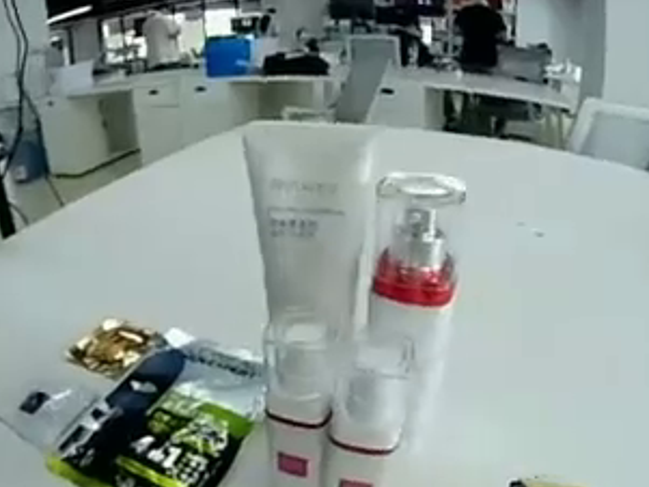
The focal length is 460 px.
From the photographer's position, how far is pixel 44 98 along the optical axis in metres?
3.148

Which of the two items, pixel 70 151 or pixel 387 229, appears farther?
pixel 70 151

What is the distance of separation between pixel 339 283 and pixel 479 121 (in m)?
3.452

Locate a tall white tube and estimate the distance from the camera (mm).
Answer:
[309, 231], 214 mm

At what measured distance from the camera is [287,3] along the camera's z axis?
530.4 centimetres

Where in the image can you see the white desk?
[647,354]

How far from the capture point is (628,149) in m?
1.091

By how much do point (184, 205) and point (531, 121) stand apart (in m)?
3.121

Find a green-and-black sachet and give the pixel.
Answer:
[149, 440]

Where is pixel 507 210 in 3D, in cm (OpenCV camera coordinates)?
(27.0, -5.3, 63.3)

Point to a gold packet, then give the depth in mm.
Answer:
(113,345), 351 mm

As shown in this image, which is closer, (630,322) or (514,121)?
(630,322)

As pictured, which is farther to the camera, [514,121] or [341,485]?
[514,121]

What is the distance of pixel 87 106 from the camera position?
3.320 metres

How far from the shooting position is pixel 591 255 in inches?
19.94

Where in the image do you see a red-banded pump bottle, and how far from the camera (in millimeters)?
(412,283), 196 millimeters

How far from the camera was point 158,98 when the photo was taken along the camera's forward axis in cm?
278.8

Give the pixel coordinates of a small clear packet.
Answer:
(42, 410)

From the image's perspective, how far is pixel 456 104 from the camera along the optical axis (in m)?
3.454

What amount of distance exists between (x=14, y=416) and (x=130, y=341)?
122 mm

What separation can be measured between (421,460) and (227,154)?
0.782m

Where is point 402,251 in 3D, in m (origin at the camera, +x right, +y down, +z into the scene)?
(0.034, 0.003, 0.198)

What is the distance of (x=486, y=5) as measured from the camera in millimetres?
3731
